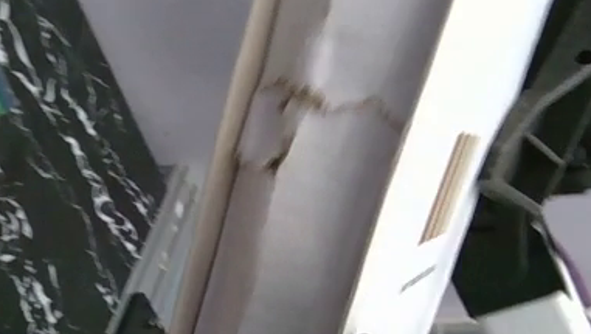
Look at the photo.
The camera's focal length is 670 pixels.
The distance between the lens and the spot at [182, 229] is 29.3in.
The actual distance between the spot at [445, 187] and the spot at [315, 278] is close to 2.7in.
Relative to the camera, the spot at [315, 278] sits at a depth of 5.1in.
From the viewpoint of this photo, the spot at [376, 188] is 5.0in away.
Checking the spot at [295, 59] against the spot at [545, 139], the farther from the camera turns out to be the spot at [545, 139].
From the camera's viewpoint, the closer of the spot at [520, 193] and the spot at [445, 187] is the spot at [445, 187].
